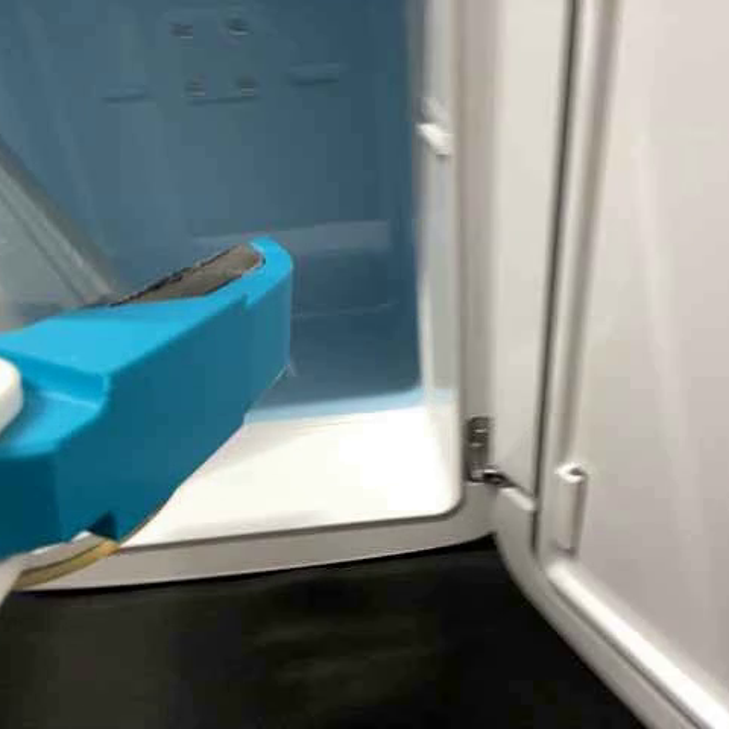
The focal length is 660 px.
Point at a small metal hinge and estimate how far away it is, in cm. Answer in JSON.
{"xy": [479, 470], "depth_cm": 27.3}
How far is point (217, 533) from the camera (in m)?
0.298
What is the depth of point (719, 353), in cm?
16.6
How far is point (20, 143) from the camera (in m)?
0.374
